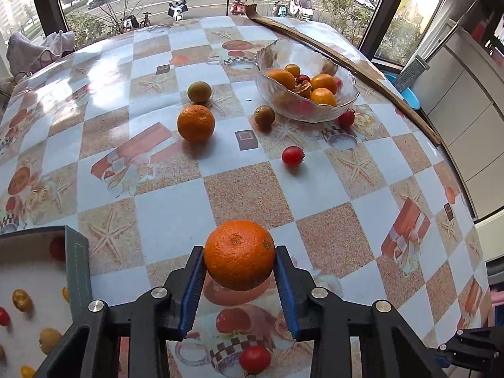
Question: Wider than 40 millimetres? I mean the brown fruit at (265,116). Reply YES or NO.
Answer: NO

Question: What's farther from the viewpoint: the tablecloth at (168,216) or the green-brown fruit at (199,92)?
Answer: green-brown fruit

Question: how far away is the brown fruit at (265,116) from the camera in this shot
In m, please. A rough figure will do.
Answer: 0.21

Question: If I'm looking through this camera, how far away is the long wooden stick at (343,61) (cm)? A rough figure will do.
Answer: 29

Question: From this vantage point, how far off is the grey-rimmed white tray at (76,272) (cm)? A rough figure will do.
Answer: 13

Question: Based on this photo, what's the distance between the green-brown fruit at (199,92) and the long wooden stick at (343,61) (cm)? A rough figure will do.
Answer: 27

